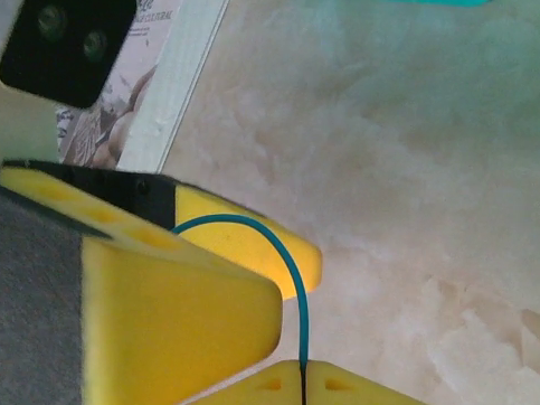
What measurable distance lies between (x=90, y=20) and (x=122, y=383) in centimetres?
11.1

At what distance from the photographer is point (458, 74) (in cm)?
21.0

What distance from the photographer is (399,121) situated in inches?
9.02

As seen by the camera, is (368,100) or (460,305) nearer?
(460,305)

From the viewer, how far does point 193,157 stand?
38.3 cm

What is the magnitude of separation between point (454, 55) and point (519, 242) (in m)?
0.101

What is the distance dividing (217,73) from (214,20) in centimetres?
5.6

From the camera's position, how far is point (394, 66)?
242 mm

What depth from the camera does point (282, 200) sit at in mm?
281

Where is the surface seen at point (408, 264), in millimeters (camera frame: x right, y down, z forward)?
(65, 29, 202)

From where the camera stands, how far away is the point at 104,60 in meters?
0.149

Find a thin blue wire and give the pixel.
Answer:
(303, 317)

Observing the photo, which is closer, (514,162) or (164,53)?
(514,162)

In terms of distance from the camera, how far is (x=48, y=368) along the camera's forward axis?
0.071m

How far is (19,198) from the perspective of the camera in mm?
79

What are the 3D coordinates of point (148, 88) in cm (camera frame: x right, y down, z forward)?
(-10.5, -9.8, 39.3)

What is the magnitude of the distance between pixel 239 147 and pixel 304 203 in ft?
0.300

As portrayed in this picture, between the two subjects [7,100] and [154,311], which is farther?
[7,100]
